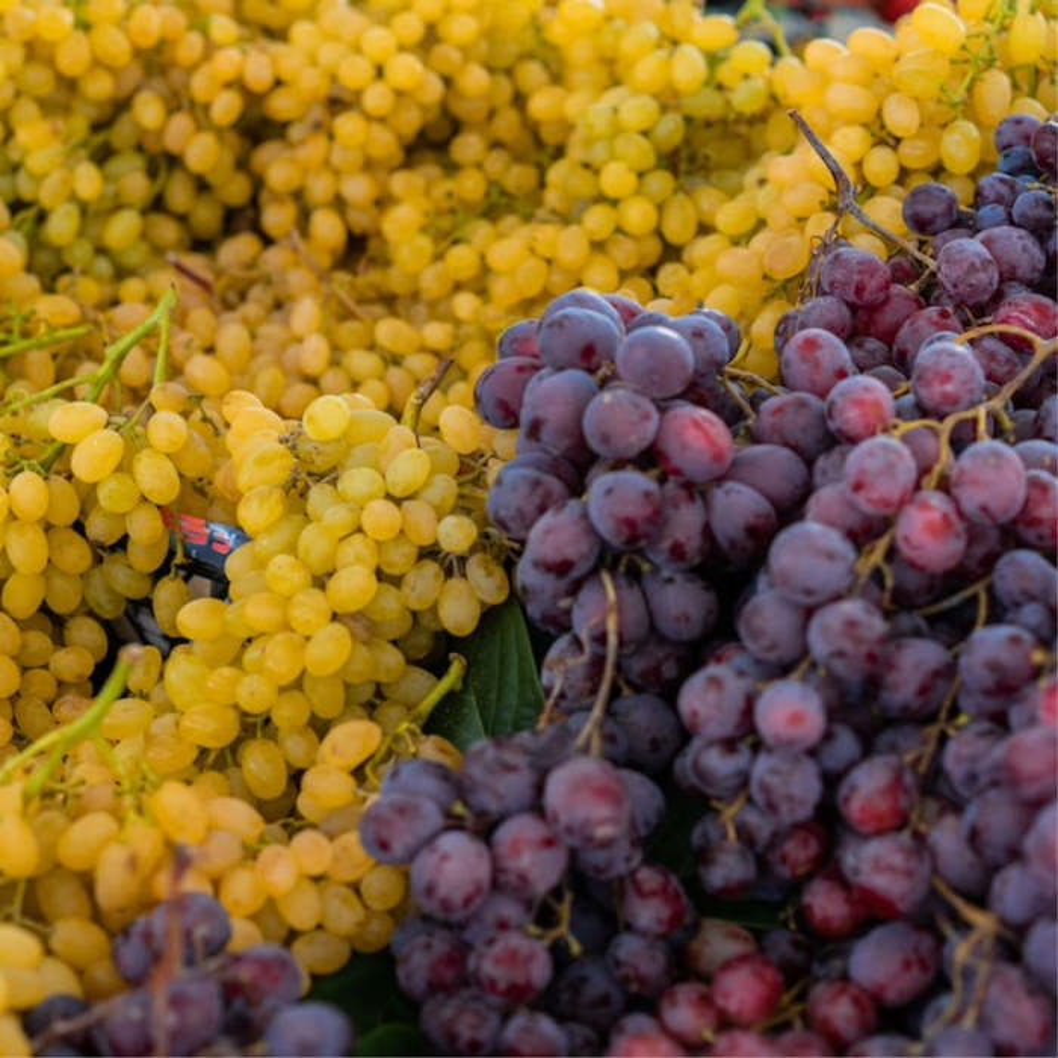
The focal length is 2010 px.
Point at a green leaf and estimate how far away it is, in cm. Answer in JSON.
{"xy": [493, 682], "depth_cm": 66.0}
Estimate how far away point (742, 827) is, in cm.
55.4
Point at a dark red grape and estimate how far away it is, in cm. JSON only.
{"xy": [810, 563], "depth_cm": 54.4}
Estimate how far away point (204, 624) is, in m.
0.643
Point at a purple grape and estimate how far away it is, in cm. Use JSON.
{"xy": [620, 423], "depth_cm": 57.3}
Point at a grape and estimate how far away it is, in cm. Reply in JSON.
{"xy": [587, 803], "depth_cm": 53.8}
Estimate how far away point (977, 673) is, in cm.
53.3
